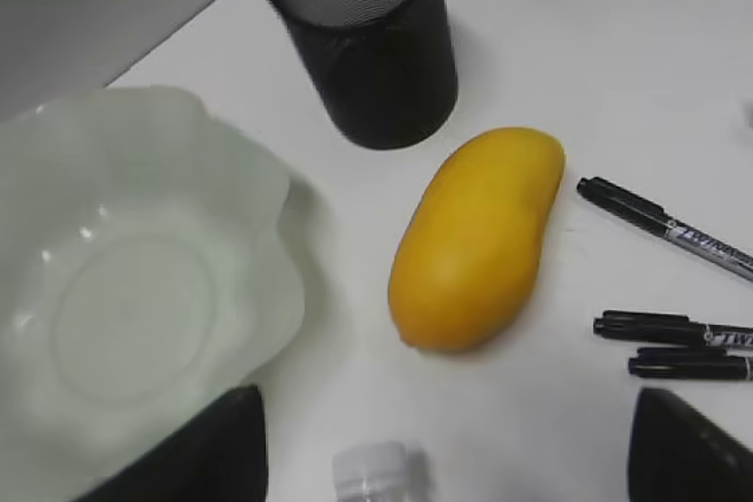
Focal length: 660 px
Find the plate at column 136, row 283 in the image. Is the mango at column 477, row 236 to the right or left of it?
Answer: Right
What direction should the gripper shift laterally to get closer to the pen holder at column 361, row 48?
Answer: Left
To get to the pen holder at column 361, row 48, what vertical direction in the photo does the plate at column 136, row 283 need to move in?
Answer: Up
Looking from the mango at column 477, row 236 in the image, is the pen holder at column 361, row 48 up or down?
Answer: Up
